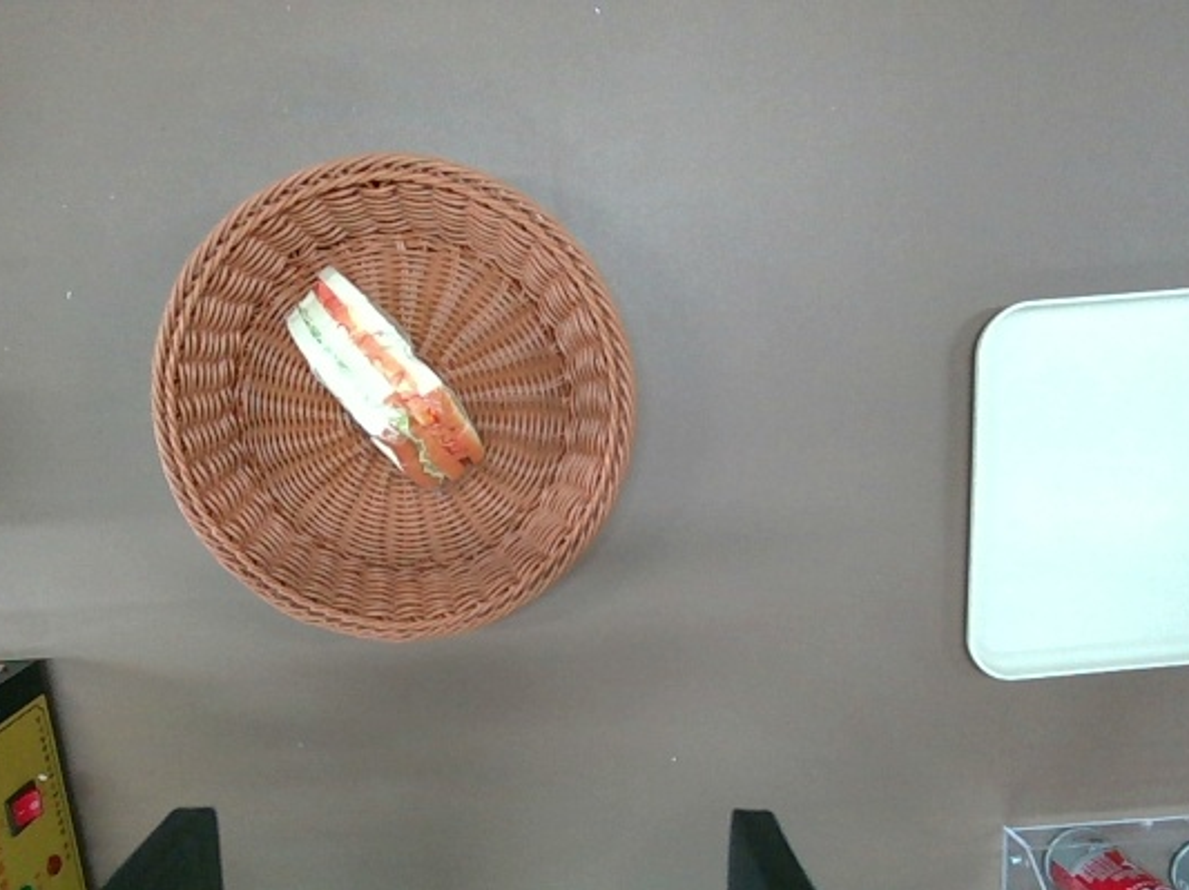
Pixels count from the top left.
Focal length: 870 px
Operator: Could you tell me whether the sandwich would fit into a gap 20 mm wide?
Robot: no
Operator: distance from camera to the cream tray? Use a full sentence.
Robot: In camera coordinates, the cream tray has a depth of 601 mm.
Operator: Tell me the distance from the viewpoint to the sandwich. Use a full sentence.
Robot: The estimated depth of the sandwich from the camera is 466 mm.
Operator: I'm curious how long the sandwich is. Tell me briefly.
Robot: Tip to tip, the sandwich measures about 145 mm.
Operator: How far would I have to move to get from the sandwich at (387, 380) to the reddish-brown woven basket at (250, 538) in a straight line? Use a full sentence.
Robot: Measured point to point, the sandwich and the reddish-brown woven basket are 163 mm apart.
